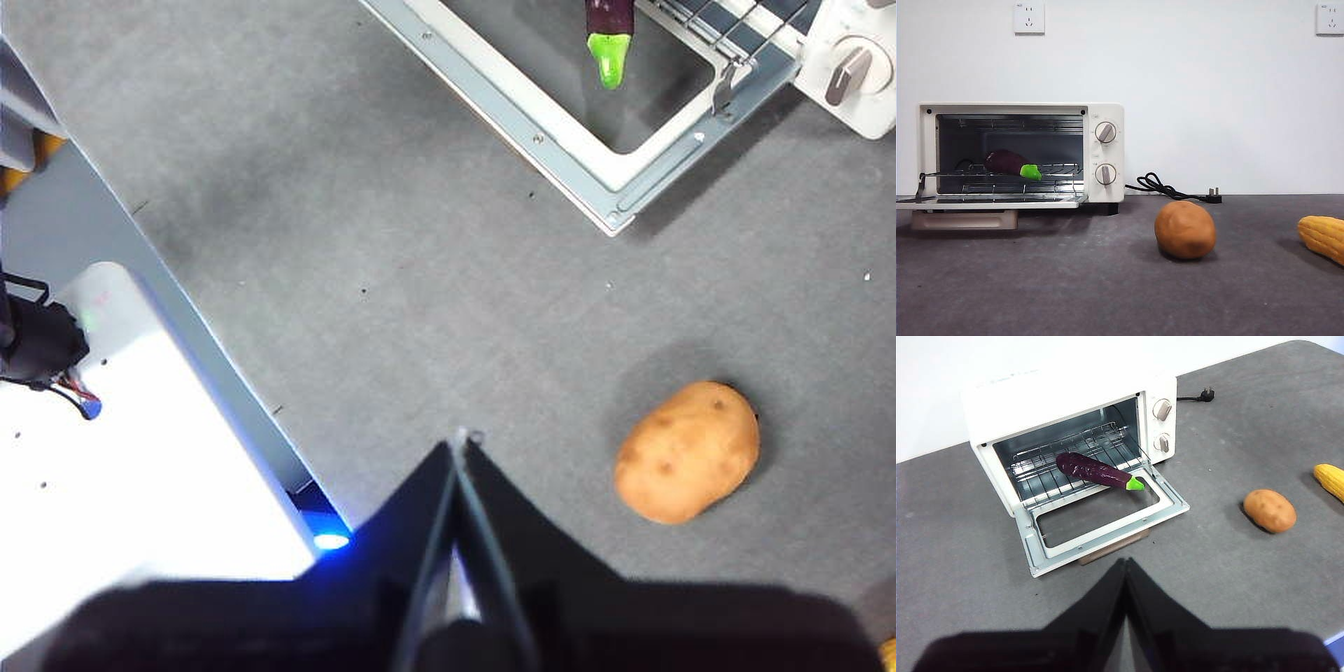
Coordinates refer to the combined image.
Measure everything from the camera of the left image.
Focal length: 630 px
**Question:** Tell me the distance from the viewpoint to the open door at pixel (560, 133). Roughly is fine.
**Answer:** The z-distance from the camera to the open door at pixel (560, 133) is 42cm.

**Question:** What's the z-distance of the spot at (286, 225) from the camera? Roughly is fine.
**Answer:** Looking through the camera, the spot at (286, 225) is about 50cm away.

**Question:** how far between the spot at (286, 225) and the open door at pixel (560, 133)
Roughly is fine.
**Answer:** distance from the spot at (286, 225) to the open door at pixel (560, 133) is roughly 22cm

